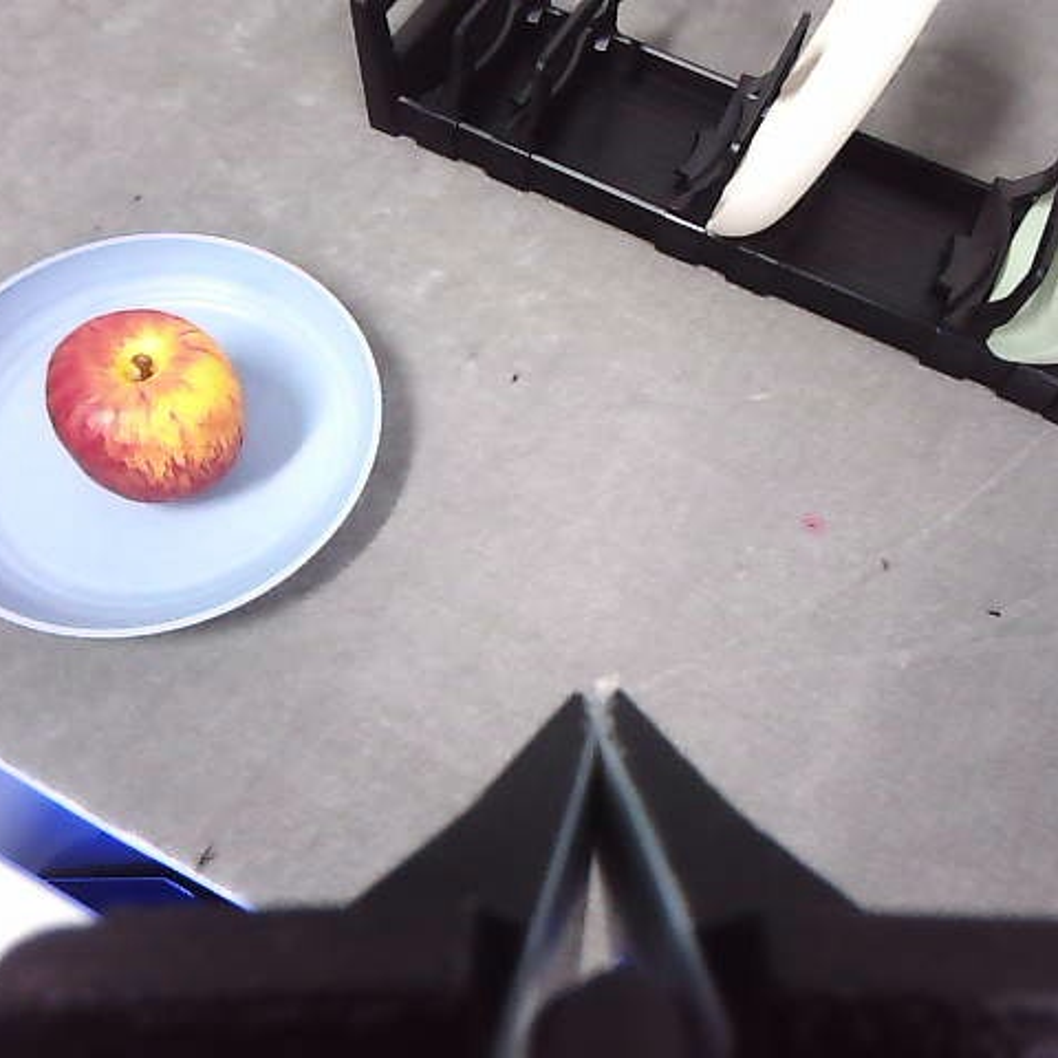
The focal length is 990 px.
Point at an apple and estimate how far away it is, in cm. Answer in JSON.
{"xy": [139, 384], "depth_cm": 37.7}
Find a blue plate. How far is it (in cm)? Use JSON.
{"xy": [51, 552], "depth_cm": 42.2}
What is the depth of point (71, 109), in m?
0.524
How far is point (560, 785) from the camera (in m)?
0.101
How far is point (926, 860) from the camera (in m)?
0.408
